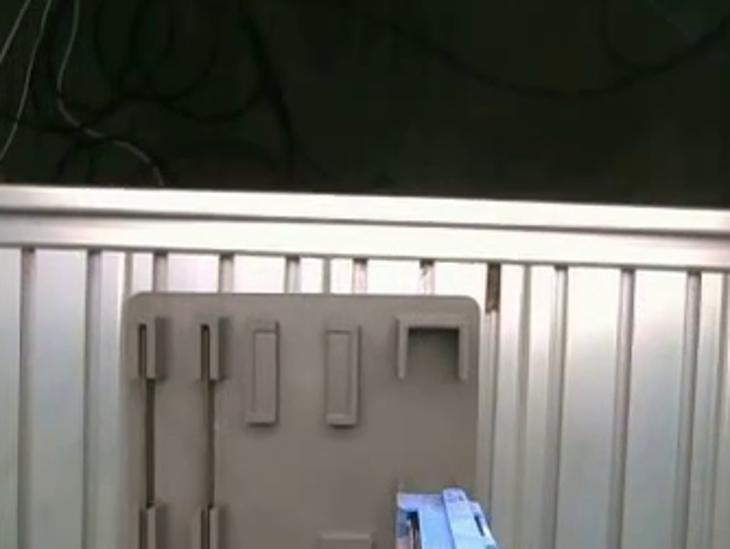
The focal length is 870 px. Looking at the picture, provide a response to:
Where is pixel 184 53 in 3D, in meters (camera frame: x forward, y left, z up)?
(1.399, 0.278, 0.338)

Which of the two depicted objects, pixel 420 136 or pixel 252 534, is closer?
pixel 252 534

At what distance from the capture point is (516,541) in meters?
0.503

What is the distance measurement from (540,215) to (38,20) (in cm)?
115.1

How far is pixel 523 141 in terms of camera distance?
136.1 cm

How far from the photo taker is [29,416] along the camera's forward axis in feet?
1.718

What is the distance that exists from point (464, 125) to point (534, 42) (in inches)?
6.53

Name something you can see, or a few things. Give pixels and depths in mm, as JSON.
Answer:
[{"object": "disk", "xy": [444, 547], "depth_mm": 199}, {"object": "grey slotted plate", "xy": [300, 475], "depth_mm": 504}]

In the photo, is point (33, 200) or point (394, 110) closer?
point (33, 200)

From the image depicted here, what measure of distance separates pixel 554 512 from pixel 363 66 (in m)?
0.994

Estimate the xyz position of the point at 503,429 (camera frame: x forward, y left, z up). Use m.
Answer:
(0.510, -0.084, -0.093)

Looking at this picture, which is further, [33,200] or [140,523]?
[33,200]

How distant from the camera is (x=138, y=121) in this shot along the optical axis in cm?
139.8

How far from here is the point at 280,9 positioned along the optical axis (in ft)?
4.562

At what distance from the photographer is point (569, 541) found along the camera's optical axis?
0.503m

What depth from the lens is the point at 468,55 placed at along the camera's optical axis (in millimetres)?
1370

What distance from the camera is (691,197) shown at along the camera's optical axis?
1348 mm

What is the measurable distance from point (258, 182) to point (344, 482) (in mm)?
929
